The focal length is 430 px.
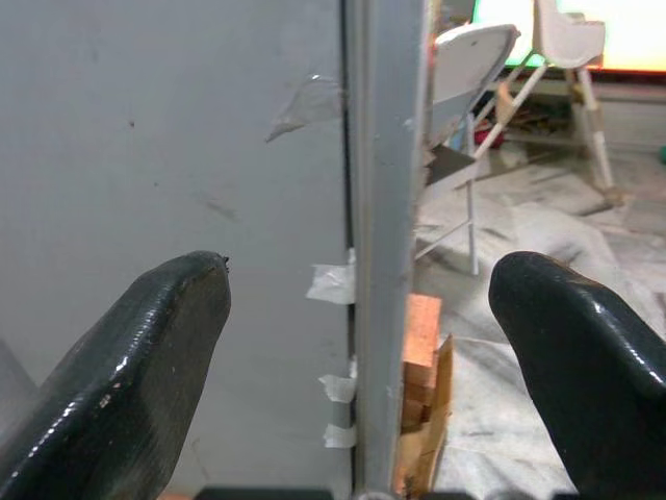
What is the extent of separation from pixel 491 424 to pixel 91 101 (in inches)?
38.15

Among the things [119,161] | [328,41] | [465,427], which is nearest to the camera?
[328,41]

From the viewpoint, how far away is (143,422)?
0.06m

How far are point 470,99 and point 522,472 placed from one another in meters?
0.88

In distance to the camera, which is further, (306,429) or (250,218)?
(306,429)

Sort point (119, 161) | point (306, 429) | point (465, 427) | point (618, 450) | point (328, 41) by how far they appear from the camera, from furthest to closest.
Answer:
point (465, 427)
point (306, 429)
point (119, 161)
point (328, 41)
point (618, 450)

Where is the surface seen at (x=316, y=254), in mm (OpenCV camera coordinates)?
(-14, 3, 301)

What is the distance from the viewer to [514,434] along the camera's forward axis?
0.92m

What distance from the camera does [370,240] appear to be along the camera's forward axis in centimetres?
28.8

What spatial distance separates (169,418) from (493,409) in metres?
1.04

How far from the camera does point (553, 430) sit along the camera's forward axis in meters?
0.08

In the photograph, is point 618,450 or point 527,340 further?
point 527,340

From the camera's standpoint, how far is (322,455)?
46.6cm

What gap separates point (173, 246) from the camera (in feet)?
1.08

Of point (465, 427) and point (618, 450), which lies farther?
point (465, 427)

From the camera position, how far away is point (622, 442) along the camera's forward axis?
63mm

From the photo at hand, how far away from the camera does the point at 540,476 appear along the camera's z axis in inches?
33.19

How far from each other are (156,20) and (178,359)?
0.743 feet

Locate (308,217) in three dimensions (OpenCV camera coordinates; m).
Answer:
(-0.018, -0.022, 0.284)

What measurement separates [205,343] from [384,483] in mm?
480

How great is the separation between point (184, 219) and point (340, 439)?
277mm

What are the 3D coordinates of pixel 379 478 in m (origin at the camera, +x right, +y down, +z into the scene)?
(0.049, 0.258, 0.478)

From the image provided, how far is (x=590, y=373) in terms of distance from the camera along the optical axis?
6.9cm
